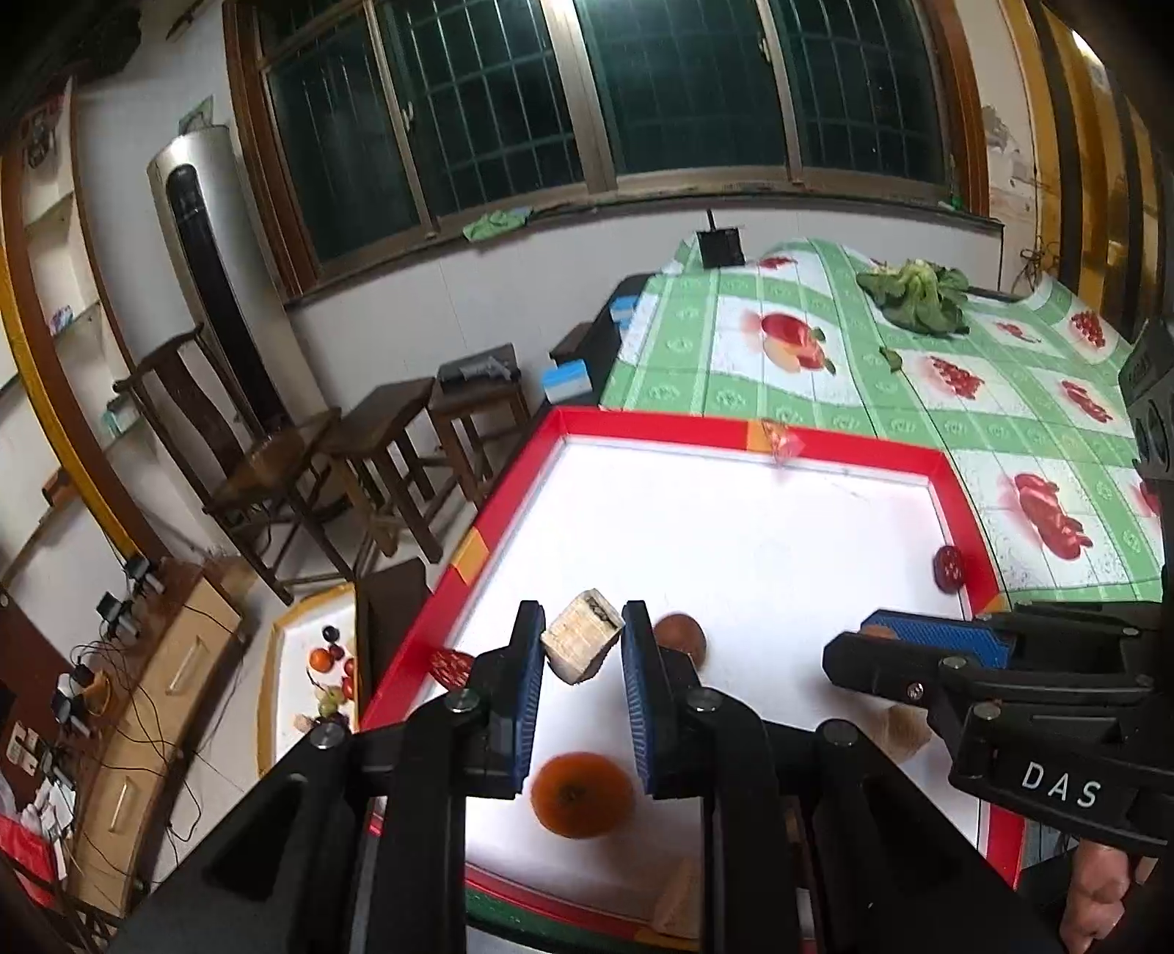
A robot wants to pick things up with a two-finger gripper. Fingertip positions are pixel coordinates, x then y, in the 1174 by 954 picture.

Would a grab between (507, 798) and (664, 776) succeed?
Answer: Yes

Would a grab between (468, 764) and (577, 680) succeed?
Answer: No

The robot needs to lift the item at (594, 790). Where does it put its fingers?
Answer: [[522, 842], [646, 755]]

